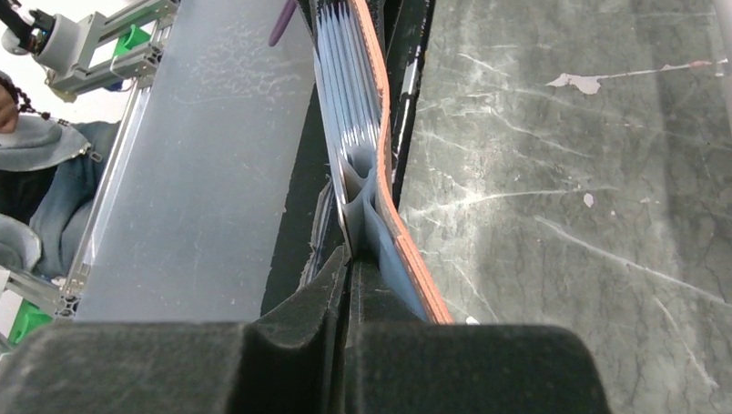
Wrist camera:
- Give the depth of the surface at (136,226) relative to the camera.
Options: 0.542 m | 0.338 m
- 0.542 m
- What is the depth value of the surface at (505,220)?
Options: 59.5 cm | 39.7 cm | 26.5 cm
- 26.5 cm
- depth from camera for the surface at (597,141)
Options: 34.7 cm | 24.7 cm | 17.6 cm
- 24.7 cm
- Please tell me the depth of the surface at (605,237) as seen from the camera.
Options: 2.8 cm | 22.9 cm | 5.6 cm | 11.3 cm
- 22.9 cm
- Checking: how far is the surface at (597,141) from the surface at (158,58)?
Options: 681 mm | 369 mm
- 681 mm
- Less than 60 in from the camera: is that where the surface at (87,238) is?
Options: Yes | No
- Yes
